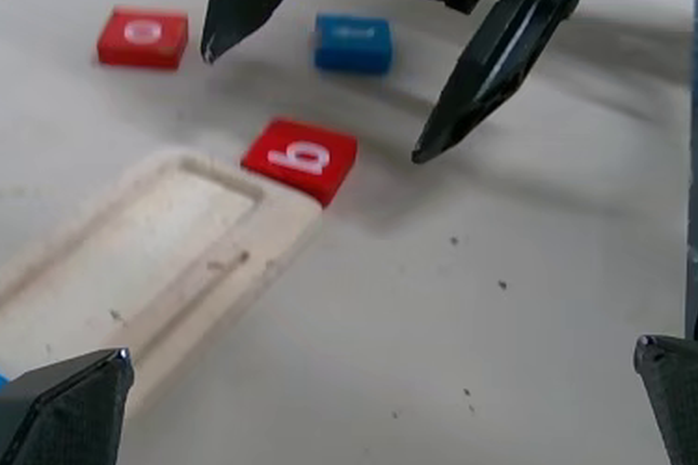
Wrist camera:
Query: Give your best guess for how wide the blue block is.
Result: ~1.2 inches
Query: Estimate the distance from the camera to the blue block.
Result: ~11.4 inches
